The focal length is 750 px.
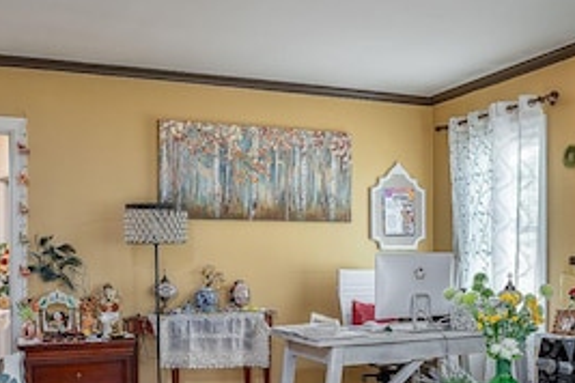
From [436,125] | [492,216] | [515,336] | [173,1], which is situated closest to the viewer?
[515,336]

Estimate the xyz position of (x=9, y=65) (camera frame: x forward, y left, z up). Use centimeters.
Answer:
(520, 182, 81)

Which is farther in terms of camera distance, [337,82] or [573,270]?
[337,82]

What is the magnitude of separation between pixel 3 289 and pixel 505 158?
441cm

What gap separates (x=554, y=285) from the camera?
475 cm

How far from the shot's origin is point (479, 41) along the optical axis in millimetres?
4667

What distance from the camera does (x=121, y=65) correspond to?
213 inches

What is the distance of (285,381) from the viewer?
13.1ft

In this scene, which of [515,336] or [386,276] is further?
[386,276]

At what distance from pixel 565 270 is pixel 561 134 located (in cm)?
87

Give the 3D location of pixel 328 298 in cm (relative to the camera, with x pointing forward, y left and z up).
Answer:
(587, -33, -85)

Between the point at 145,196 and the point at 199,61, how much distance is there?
1.03 m

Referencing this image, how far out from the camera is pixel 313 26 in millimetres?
4397

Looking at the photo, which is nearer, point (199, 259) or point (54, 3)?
point (54, 3)

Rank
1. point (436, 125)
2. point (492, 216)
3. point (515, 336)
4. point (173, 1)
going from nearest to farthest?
point (515, 336)
point (173, 1)
point (492, 216)
point (436, 125)

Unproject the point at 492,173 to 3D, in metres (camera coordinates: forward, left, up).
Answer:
(5.27, -1.46, 0.13)

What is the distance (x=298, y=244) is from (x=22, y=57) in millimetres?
2313

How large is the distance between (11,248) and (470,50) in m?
3.24

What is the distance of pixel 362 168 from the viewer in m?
6.07

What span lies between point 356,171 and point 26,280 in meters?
2.59

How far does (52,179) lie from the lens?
5.24m

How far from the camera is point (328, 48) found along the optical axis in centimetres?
485

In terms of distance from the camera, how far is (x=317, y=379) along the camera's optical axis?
582 centimetres
